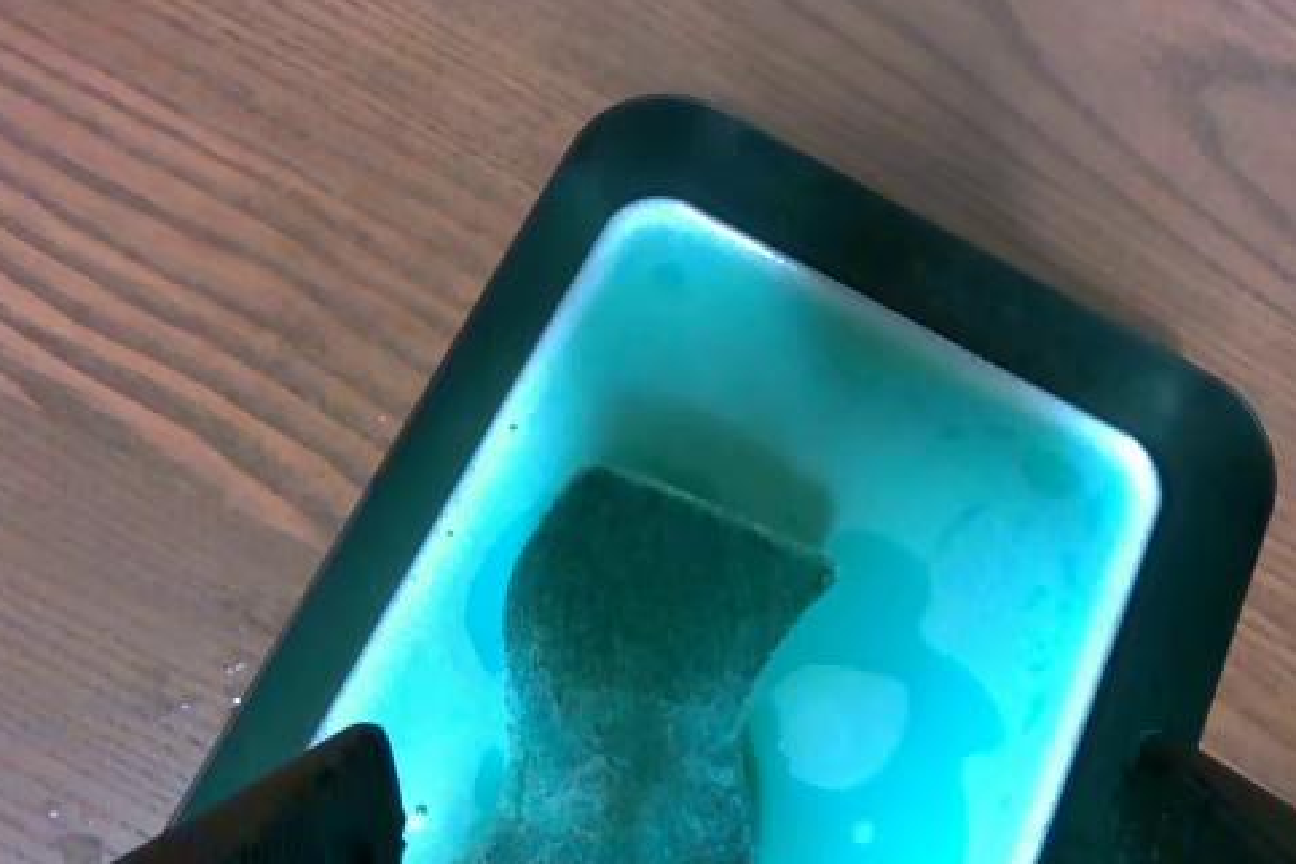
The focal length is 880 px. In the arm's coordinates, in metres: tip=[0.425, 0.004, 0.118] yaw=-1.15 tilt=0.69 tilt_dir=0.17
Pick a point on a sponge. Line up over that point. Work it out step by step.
Sponge: pixel (661, 591)
Spot straight below the gripper: (665, 714)
Gap right in the image ≈ -0.002 m
Gap up in the image ≈ 0.026 m
Image right, in the arm's axes = (cos(yaw), sin(yaw)) = (cos(-1.15), sin(-1.15)) = (0.408, -0.913)
Image up, in the arm's axes = (-sin(yaw), cos(yaw)) = (0.913, 0.408)
Move = gap right × image right + gap up × image up = -0.002 × (0.408, -0.913) + 0.026 × (0.913, 0.408) = (0.023, 0.012) m
Target = tip + move = (0.425, 0.004) + (0.023, 0.012) = (0.448, 0.016) m
Length of the move = √(0.023² + 0.012²) = 0.026 m
Lined up before the move (within 0.02 m)? 0.026 ≥ 0.02, so no
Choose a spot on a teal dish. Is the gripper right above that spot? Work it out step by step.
Teal dish: pixel (739, 336)
Spot straight below the gripper: (665, 714)
Gap right in the image ≈ 0.018 m
Gap up in the image ≈ 0.095 m
Image right, in the arm's axes = (cos(yaw), sin(yaw)) = (cos(-1.15), sin(-1.15)) = (0.408, -0.913)
Image up, in the arm's axes = (-sin(yaw), cos(yaw)) = (0.913, 0.408)
Move = gap right × image right + gap up × image up = 0.018 × (0.408, -0.913) + 0.095 × (0.913, 0.408) = (0.094, 0.022) m
Target = tip + move = (0.425, 0.004) + (0.094, 0.022) = (0.519, 0.026) m
Length of the move = √(0.094² + 0.022²) = 0.097 m
Lined up (within 0.02 m)? 0.097 ≥ 0.02, so no
